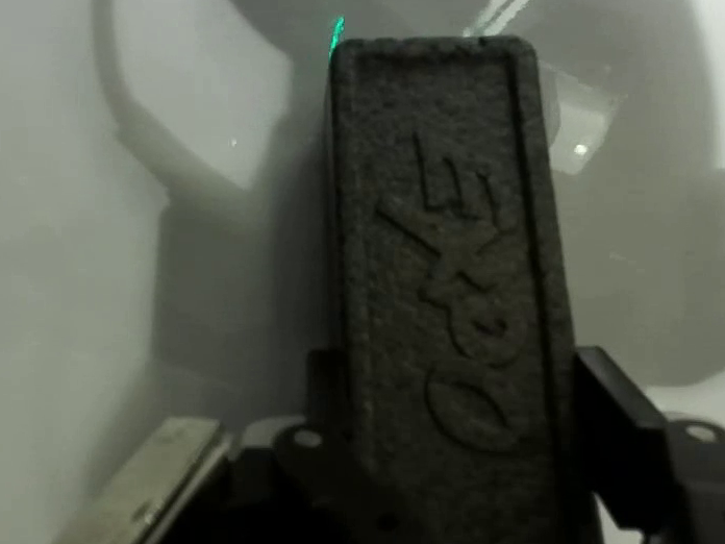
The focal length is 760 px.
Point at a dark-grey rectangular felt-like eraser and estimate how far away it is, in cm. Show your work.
Pixel: (453, 255)
Endpoints: (338, 315), (565, 285)
Apparent size = √((565 - 338)² + (315 - 285)²) = 229 px
Actual size ≈ 4.8 cm
Depth = focal length × actual size / apparent size = 760 × 4.8 / 229 = 15.9 cm
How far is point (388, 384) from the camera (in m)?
0.151
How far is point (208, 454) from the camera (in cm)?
11.6
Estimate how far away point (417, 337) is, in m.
0.155
